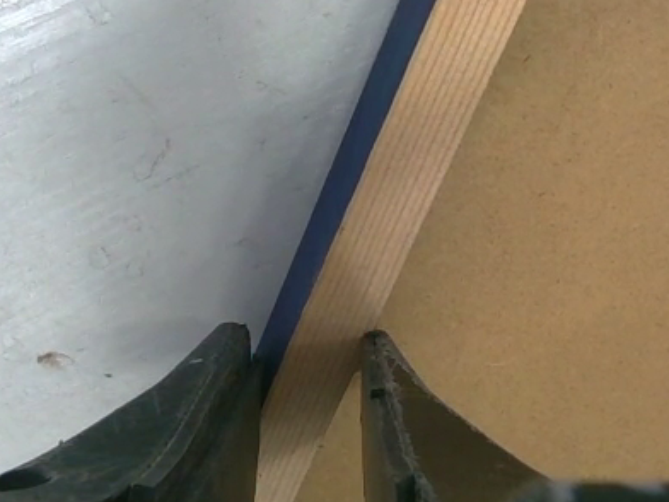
Let me know the depth of the spot at pixel 162,426. -> 9.1 centimetres
How far back from the lens is the spot at pixel 379,75? -> 13.5 centimetres
The spot at pixel 652,280 vs the spot at pixel 16,362, which is nearer the lens? -> The spot at pixel 16,362
Which one is more distant from the lens: the spot at pixel 410,52 or the spot at pixel 461,338? -> The spot at pixel 461,338
distance from camera to the spot at pixel 176,238? -> 14.4 centimetres
